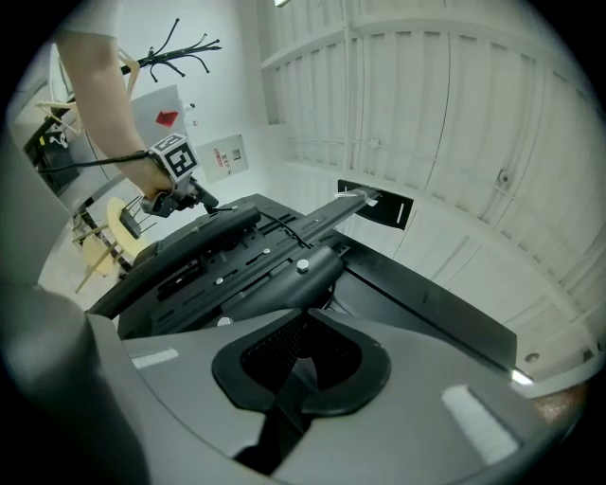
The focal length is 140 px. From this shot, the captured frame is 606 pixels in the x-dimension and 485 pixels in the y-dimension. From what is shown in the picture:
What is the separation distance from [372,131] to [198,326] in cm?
171.2

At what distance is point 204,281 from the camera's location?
19.6 cm

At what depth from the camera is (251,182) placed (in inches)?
75.57

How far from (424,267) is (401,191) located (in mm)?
1001

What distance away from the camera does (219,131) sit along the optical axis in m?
1.29

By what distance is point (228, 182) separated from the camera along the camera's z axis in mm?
1690

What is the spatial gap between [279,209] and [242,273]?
41.1 cm

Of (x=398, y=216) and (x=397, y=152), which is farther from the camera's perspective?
(x=397, y=152)

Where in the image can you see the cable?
[288,230]

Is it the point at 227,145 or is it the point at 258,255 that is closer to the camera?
the point at 258,255

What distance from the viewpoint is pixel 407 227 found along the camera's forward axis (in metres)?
1.37

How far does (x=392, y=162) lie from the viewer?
3.764 ft

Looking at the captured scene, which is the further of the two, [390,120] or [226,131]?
[226,131]

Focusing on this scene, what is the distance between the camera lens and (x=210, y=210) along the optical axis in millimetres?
339

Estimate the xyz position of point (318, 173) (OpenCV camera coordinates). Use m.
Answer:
(0.175, -0.831, 1.713)

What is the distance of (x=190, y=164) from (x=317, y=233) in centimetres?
28.6

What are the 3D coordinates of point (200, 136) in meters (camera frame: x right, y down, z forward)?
(-1.176, -1.150, 1.178)

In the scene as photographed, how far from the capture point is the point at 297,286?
0.431 feet
